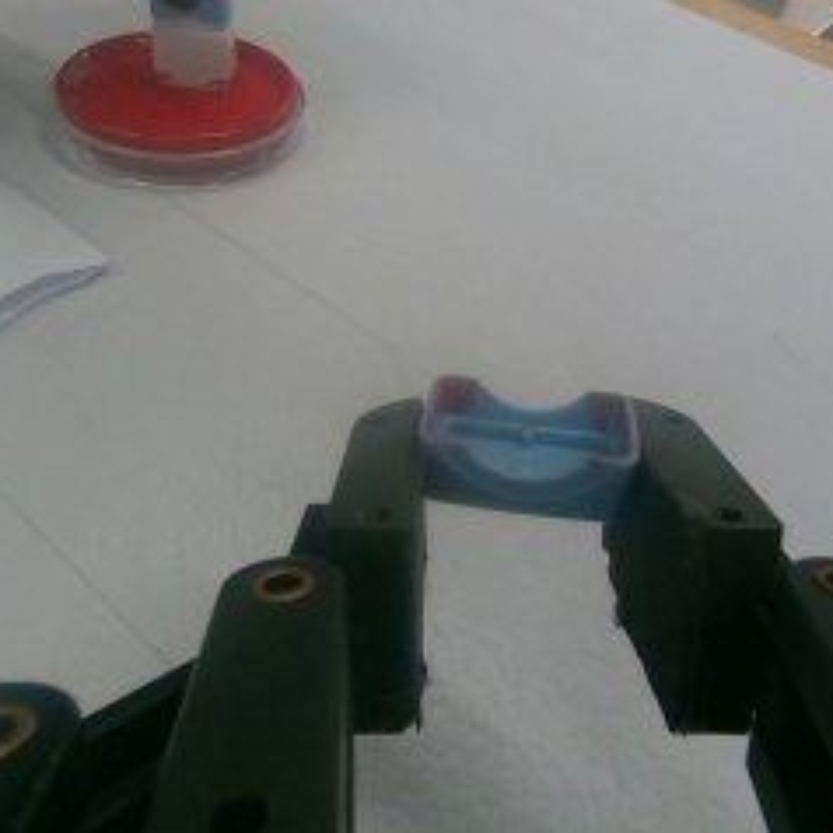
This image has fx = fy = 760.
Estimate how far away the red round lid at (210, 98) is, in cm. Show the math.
Real size ≈ 7.5 cm
Endpoints: (56, 83), (297, 107)
Size in pixels = √((297 - 56)² + (107 - 83)²) = 242 px
Distance from the camera = focal length × real size / size in pixels = 760 × 7.5 / 242 = 23.6 cm
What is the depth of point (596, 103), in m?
0.305
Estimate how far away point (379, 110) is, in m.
0.281
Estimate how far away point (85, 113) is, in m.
0.230
